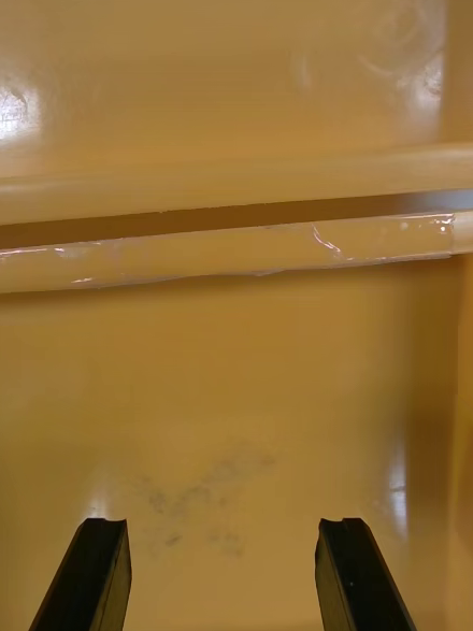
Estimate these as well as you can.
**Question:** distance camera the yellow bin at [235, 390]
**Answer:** 22.6 centimeters.

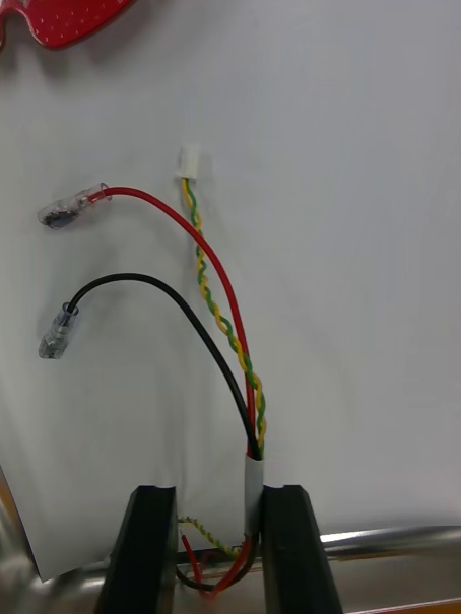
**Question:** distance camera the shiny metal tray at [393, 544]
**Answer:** 18.4 centimeters.

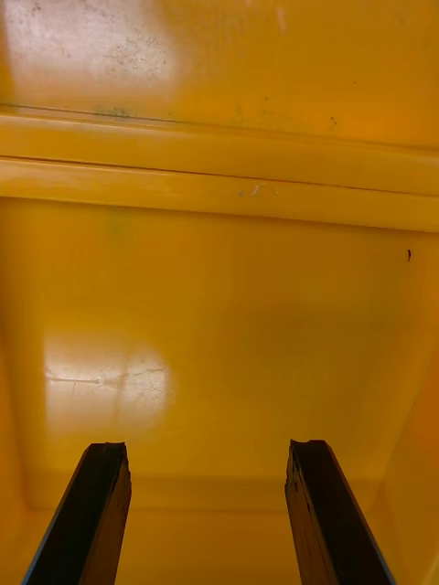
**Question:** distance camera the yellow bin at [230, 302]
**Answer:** 23.5 centimeters.

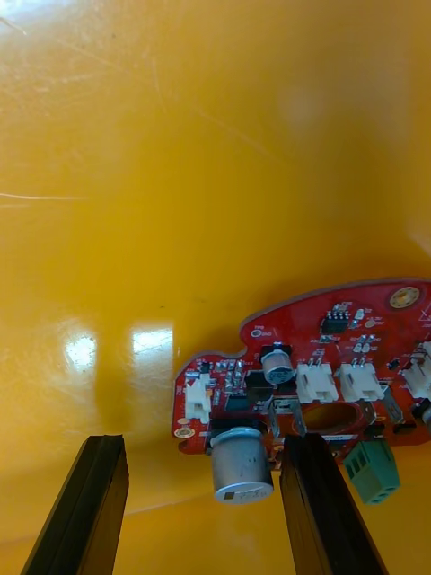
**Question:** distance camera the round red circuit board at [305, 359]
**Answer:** 8.3 centimeters.

